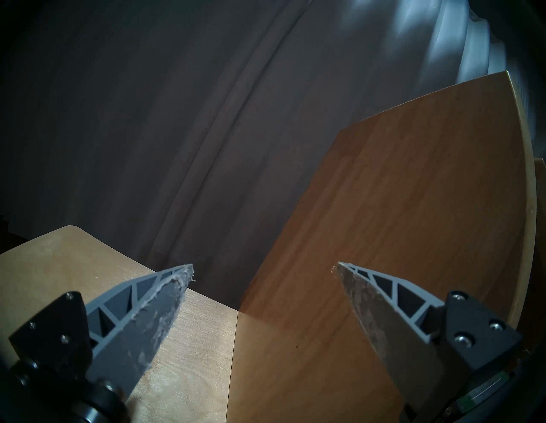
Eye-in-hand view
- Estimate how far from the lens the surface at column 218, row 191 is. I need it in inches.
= 35.6
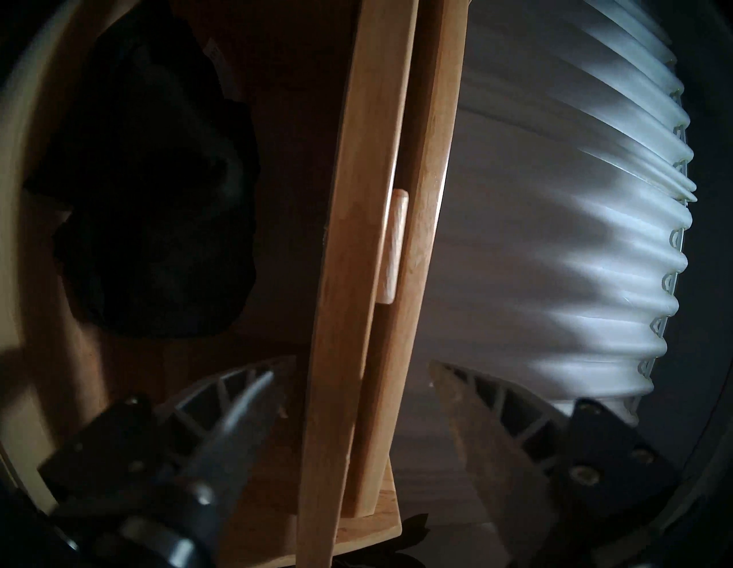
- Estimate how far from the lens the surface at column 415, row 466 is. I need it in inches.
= 45.2
